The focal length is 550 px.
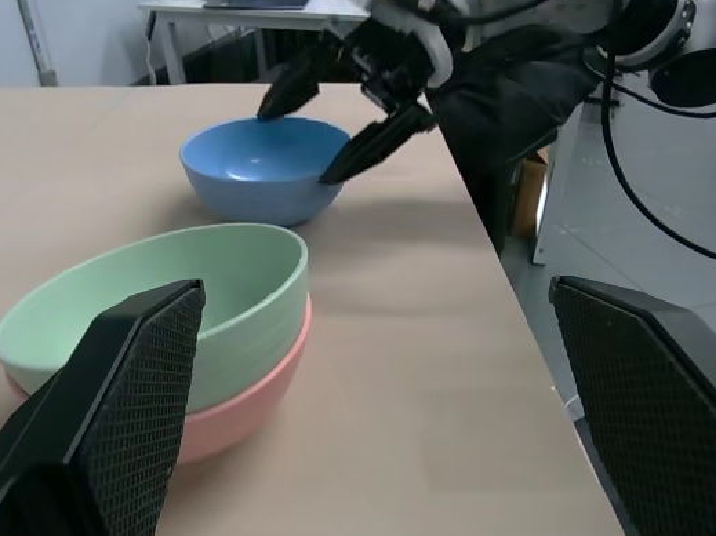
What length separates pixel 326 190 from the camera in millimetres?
397

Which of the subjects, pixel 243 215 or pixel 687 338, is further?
pixel 243 215

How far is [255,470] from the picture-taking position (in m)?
0.24

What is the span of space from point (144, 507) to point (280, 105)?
1.306 feet

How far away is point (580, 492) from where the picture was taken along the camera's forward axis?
244 mm

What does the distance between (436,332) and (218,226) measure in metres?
0.14

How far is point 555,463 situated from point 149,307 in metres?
0.23

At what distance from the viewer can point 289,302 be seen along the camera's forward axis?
0.22m

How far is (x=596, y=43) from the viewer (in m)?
0.40

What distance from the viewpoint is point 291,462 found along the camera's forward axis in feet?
0.80

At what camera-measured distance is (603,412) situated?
0.09 metres

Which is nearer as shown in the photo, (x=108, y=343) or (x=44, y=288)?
(x=108, y=343)

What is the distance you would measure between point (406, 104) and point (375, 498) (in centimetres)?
23.4

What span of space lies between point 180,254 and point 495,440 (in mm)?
189

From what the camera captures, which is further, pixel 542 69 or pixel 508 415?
pixel 542 69

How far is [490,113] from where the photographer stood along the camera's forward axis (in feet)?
2.85

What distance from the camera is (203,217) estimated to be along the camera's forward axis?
41.7cm

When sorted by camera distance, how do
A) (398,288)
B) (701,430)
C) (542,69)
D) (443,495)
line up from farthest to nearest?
(542,69)
(398,288)
(443,495)
(701,430)

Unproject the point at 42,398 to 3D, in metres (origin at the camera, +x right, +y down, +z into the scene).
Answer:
(-0.038, 0.016, 0.064)

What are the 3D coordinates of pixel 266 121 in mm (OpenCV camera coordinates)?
(-77, -124, 451)

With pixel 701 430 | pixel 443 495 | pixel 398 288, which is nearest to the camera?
pixel 701 430

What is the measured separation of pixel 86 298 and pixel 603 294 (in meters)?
0.26

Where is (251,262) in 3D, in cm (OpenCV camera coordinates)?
(-5.8, -0.3, 29.3)
